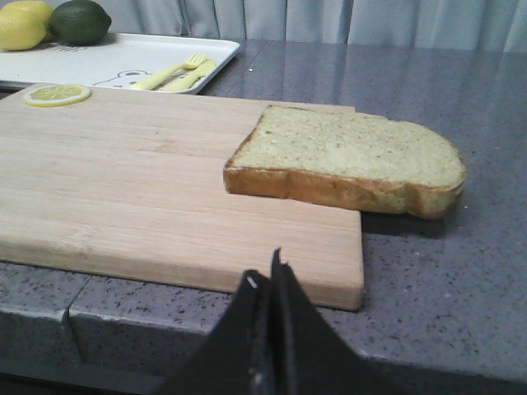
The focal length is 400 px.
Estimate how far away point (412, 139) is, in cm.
28.5
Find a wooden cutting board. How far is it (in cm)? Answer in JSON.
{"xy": [124, 180], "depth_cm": 26.0}
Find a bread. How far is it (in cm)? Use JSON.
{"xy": [350, 157], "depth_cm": 25.7}
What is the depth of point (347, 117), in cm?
31.8
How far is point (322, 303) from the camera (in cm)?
19.3
